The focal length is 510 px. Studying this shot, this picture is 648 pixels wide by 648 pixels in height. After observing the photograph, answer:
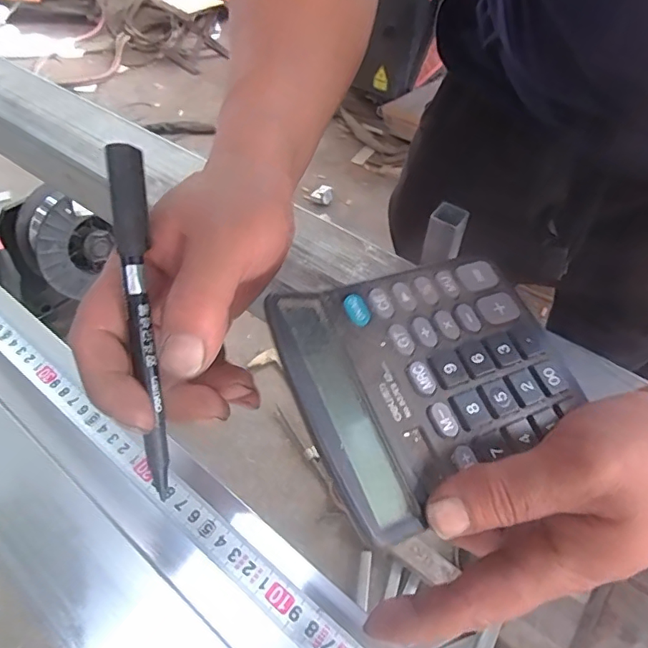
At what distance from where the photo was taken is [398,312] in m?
0.25

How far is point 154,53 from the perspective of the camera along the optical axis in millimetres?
2508

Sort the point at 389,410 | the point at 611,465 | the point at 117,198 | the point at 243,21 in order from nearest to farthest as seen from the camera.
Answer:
the point at 611,465, the point at 117,198, the point at 389,410, the point at 243,21

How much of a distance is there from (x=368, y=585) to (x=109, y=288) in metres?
0.94

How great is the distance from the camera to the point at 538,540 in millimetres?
194

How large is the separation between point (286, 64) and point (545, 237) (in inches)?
12.13

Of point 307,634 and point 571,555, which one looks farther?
point 307,634

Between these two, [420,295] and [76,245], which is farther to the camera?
[76,245]

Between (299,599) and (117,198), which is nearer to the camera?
(117,198)

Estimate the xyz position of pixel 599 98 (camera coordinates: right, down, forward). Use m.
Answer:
(0.191, -0.156, 0.350)

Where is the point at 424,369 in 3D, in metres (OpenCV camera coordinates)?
(0.047, 0.021, 0.237)

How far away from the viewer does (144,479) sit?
273 mm

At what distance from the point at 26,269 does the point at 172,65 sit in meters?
1.71

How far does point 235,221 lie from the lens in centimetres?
20.8

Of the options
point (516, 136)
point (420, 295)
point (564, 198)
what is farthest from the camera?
point (516, 136)

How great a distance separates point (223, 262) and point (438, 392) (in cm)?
11.3

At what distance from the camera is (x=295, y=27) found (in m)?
0.30

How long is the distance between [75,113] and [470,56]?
0.41 metres

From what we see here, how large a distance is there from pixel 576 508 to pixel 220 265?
6.35 inches

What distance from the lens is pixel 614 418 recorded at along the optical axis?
0.19 m

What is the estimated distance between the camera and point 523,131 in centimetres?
52.2

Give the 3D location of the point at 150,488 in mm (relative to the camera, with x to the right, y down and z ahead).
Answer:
(-92, 87, 269)

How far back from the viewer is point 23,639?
3.076 ft
